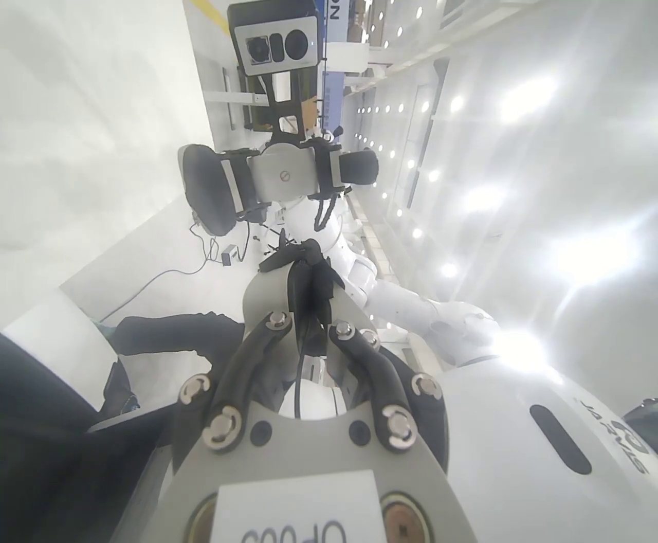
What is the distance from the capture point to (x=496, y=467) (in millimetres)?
261

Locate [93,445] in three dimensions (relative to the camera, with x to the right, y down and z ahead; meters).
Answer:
(-0.446, 0.350, 0.457)

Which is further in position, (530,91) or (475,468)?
(530,91)

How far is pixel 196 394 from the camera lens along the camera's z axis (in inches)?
2.87

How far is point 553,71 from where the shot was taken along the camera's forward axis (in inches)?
133.28

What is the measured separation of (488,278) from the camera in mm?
4441

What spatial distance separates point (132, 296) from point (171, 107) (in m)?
1.134

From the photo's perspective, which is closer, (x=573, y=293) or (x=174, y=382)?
(x=174, y=382)

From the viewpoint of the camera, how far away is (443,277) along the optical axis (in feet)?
17.294

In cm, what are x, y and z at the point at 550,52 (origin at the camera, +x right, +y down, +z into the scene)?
(347.6, -322.0, 339.7)

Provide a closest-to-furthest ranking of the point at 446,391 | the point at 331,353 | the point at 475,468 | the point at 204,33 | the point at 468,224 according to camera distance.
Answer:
the point at 331,353, the point at 475,468, the point at 446,391, the point at 204,33, the point at 468,224

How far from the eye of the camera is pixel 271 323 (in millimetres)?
91

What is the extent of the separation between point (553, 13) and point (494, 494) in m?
6.037

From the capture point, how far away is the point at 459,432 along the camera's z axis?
29.3 cm

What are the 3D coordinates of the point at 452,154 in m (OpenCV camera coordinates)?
(2.864, -2.445, 4.844)

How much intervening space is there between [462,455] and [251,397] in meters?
0.331

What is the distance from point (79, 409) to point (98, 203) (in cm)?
54.9

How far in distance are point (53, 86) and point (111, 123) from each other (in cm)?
5.8

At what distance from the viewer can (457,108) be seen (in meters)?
4.667

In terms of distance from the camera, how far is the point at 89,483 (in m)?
0.411

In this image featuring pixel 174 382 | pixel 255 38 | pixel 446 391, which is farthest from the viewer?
pixel 174 382

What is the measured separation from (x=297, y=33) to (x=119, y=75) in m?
0.235

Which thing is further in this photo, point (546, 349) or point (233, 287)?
point (546, 349)
